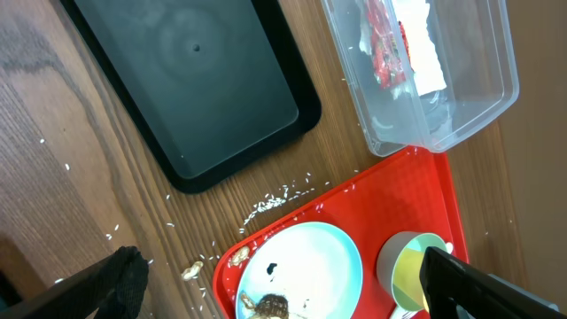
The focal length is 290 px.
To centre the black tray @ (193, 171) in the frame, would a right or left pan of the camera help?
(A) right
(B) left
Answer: B
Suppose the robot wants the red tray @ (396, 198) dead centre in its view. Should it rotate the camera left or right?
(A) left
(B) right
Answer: B
